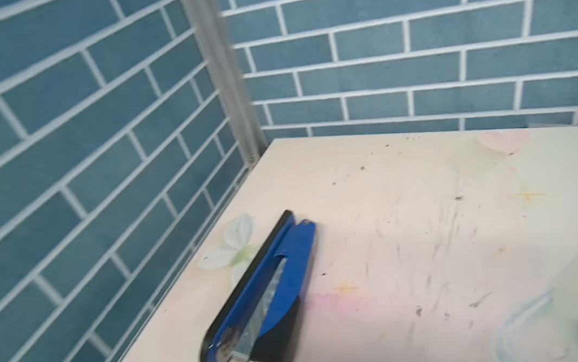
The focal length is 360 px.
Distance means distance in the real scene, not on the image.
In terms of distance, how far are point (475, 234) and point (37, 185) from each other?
39.9cm

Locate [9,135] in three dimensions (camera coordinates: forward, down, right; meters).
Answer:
(0.325, -0.036, -0.236)

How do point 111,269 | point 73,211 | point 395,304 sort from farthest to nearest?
1. point 111,269
2. point 73,211
3. point 395,304

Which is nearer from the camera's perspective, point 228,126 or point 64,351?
point 64,351

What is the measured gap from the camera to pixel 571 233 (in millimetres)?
288

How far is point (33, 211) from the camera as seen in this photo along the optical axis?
1.121 ft

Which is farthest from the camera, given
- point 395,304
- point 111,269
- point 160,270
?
point 160,270

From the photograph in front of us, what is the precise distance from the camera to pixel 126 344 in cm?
41.5

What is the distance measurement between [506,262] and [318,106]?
297 mm

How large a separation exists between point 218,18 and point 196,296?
1.025 feet

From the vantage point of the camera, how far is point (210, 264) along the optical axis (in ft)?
1.240

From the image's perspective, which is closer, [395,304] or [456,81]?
[395,304]

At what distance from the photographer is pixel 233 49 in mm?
483

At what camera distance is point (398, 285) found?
0.299 meters

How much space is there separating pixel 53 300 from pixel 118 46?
0.258 metres

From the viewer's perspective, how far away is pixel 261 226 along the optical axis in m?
0.408

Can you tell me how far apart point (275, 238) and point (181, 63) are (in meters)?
0.299

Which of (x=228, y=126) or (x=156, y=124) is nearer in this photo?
(x=156, y=124)

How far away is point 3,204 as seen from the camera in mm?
320

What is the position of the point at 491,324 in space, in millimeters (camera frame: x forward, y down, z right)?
(252, 97, 147)

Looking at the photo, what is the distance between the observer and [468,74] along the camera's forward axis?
16.52 inches

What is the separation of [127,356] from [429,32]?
43.3cm

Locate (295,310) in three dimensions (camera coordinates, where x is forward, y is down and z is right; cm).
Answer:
(28.4, 9.6, 0.6)
